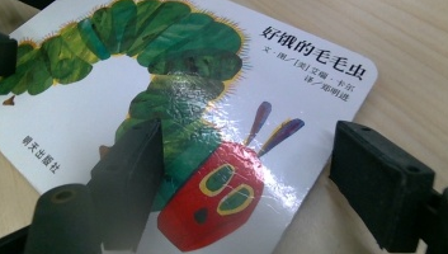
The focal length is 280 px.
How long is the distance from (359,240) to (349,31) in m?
0.103

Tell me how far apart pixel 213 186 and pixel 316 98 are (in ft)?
0.163

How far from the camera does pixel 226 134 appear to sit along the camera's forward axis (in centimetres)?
9.7

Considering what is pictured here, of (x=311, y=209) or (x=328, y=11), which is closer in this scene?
(x=311, y=209)

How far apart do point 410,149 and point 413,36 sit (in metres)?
0.064

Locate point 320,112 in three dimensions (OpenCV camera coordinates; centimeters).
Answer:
(3.5, -0.5, 9.9)

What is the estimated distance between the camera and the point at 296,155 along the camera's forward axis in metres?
0.092

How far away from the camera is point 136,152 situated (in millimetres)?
72

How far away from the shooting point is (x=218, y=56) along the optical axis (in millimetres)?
119

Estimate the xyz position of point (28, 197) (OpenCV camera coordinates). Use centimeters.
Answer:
(-8.6, 3.1, 12.1)

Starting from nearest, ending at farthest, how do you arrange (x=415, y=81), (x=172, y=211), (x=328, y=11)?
(x=172, y=211) < (x=415, y=81) < (x=328, y=11)

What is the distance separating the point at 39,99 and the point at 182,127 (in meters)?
0.073

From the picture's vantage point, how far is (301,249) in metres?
0.098

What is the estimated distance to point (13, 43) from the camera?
0.418ft

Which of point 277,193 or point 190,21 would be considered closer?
point 277,193

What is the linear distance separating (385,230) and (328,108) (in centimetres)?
4.6

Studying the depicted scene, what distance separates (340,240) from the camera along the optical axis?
97 millimetres

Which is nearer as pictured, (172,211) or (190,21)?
(172,211)

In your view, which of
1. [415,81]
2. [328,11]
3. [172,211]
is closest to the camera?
[172,211]

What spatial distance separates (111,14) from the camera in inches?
5.91

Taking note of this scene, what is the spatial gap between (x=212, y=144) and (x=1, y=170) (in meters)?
0.107

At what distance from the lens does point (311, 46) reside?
0.117 metres

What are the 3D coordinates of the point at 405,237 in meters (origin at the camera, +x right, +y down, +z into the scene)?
(0.043, 0.026, 0.065)
